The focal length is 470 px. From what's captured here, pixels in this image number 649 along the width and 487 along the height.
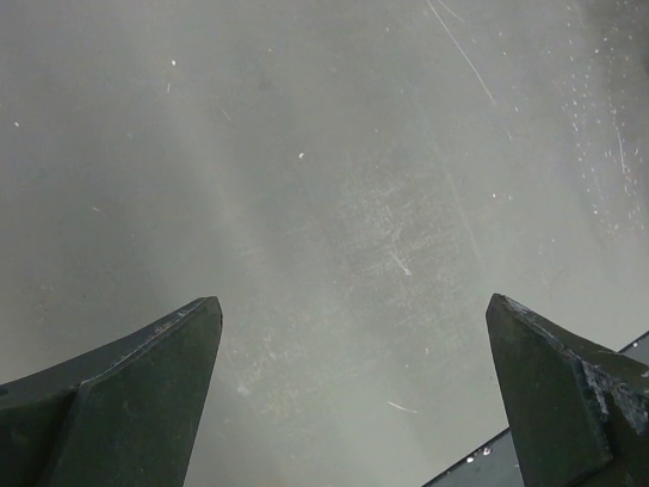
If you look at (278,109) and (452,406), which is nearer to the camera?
(278,109)

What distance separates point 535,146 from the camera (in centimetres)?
40.1

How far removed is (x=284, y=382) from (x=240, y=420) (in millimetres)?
41

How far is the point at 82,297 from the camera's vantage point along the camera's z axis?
313 millimetres

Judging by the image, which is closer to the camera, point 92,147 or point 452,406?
point 92,147

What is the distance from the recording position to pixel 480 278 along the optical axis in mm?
389

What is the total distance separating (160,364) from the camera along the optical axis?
107mm

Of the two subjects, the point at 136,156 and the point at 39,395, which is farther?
the point at 136,156

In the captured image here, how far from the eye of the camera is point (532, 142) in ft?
1.314

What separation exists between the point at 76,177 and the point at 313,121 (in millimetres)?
165

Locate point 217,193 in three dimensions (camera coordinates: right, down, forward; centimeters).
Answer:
(-7.5, -3.5, 33.4)

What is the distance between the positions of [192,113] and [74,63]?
78 millimetres

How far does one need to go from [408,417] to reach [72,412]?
1.109ft

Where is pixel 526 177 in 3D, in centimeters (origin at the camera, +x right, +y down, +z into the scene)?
(17.7, -5.8, 39.9)

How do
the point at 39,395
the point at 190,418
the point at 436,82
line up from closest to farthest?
the point at 39,395 < the point at 190,418 < the point at 436,82

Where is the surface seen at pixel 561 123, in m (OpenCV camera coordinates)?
(0.213, -0.108, 0.408)

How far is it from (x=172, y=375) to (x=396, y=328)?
0.905 ft

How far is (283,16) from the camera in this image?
13.54 inches

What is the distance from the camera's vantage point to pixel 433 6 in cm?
37.4

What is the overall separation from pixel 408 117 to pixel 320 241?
0.123 meters

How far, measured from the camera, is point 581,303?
417mm

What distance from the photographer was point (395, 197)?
1.208 ft

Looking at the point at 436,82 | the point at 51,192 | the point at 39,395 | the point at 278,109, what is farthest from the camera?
the point at 436,82
